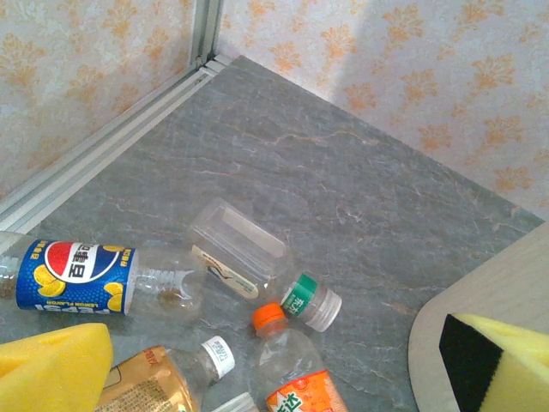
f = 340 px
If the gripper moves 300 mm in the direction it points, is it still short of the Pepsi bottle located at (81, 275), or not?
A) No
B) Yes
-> A) No
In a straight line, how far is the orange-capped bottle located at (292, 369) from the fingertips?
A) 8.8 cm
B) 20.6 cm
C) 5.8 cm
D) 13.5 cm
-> B) 20.6 cm
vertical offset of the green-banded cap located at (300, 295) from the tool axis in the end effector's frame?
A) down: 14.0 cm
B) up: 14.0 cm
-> A) down: 14.0 cm
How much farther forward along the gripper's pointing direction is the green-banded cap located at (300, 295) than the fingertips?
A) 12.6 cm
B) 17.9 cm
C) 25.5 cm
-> B) 17.9 cm
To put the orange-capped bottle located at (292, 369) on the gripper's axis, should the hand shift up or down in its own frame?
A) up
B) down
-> B) down
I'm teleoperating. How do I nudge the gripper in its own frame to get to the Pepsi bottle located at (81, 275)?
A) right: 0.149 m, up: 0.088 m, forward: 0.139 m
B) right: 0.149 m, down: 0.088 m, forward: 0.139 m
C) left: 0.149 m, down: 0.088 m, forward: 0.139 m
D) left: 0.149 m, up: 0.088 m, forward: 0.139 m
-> C) left: 0.149 m, down: 0.088 m, forward: 0.139 m
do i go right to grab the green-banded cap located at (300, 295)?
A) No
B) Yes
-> B) Yes
